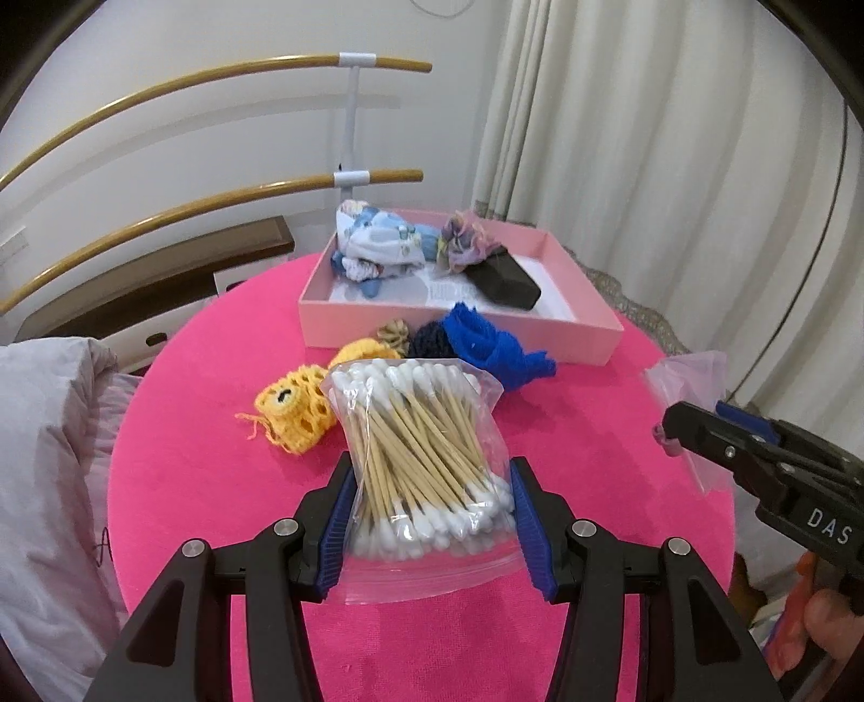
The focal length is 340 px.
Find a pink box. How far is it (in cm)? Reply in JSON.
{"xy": [589, 335], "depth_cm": 31.5}
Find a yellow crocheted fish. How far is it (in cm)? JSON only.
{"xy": [295, 418], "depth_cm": 21.8}
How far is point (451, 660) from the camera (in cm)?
14.0
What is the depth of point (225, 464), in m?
0.210
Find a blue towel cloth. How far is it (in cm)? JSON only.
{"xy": [490, 349], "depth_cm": 25.3}
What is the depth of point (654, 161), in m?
0.786
